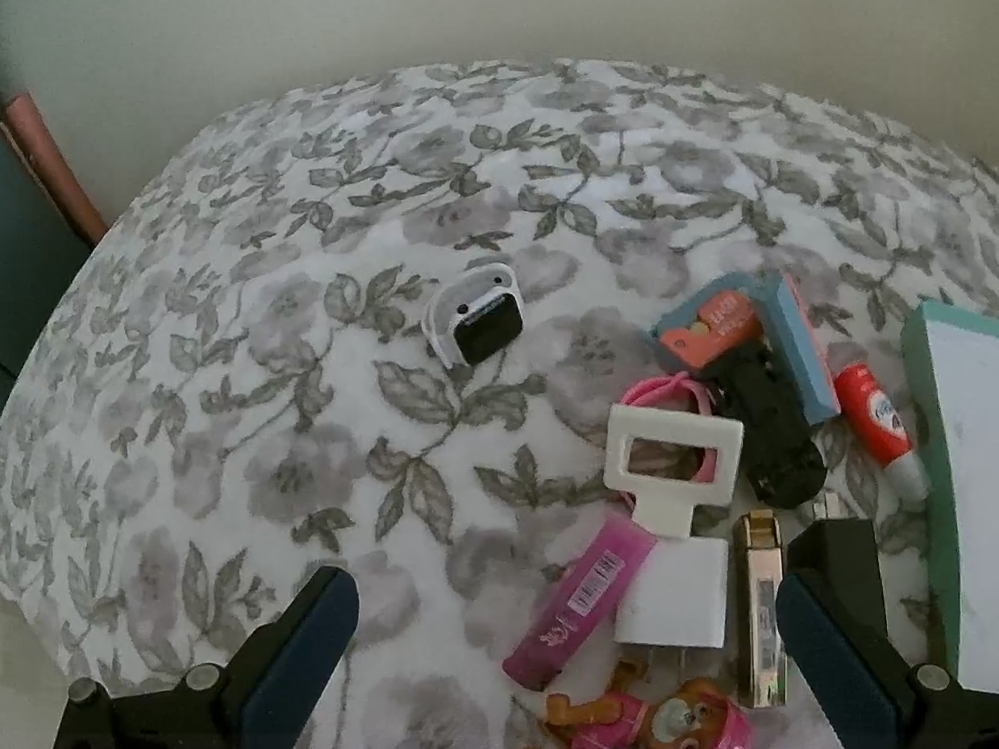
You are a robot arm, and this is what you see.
Operator: Can you estimate how wide the magenta rectangular tube actually is? Answer in cm.
Robot: 2.1 centimeters.
Operator: Which is nearest the camera out of the red-and-white small bottle and the magenta rectangular tube?
A: the red-and-white small bottle
B: the magenta rectangular tube
Robot: B
Operator: Which one is closer up, the black toy car or the white wall charger block?
A: the white wall charger block
B: the black toy car
Robot: A
Operator: What's the z-distance of the gold-coloured lighter-like stick from the camera?
A: 31.2 centimeters
B: 57.1 centimeters
C: 17.1 centimeters
Robot: C
Operator: Of the white smartwatch and the floral-patterned bedspread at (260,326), which sits deeper in the scene?
A: the floral-patterned bedspread
B: the white smartwatch
Robot: A
